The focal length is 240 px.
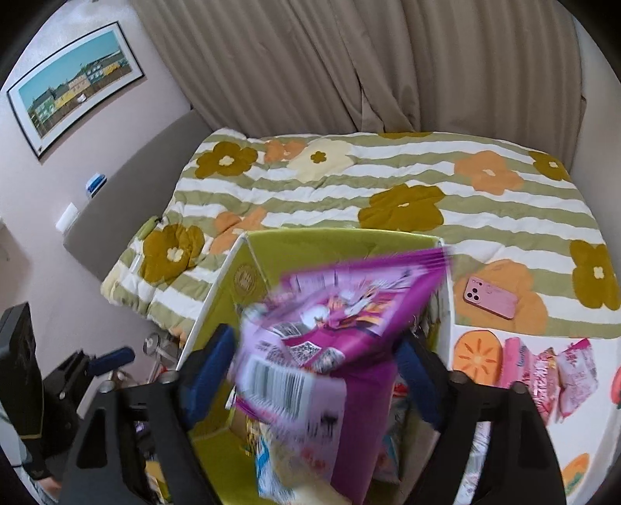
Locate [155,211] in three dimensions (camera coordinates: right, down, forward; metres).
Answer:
(-0.712, -0.249, 0.906)

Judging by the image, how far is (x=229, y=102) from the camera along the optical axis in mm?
1041

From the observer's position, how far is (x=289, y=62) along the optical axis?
84.1cm

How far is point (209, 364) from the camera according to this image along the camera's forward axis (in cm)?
8.1

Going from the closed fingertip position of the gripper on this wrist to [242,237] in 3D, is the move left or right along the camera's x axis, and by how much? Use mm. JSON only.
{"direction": "left", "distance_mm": 86}

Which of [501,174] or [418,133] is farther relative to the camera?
[418,133]

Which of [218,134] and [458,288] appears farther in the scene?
[218,134]

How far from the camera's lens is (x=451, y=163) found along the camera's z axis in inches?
26.23

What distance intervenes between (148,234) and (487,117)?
1.51 metres

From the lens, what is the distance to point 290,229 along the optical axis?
27.2 cm

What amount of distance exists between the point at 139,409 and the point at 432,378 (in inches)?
4.15

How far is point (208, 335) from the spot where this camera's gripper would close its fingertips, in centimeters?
16.3

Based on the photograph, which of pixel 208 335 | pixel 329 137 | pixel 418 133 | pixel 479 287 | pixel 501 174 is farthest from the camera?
pixel 329 137

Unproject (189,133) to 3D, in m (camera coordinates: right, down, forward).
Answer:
(-0.663, -0.717, 1.030)

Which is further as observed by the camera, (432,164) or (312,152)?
(312,152)

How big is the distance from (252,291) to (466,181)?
2.343ft

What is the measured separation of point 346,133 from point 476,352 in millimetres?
1127

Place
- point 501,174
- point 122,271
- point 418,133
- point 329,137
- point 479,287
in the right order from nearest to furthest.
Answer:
point 479,287
point 501,174
point 122,271
point 418,133
point 329,137

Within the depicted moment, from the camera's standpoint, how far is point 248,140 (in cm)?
105.6

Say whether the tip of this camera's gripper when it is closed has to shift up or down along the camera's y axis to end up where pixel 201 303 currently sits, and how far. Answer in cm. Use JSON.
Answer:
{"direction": "down", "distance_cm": 7.2}

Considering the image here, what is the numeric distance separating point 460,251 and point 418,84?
2.588ft

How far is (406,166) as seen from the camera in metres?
0.73

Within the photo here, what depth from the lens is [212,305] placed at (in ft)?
0.81

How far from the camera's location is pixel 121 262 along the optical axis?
0.68 metres

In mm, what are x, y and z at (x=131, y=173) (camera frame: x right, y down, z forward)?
(-825, -421, 805)

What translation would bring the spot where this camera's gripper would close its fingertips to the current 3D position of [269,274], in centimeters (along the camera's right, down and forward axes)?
(-5.7, -2.4, 18.9)

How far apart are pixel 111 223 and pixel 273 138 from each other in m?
0.90
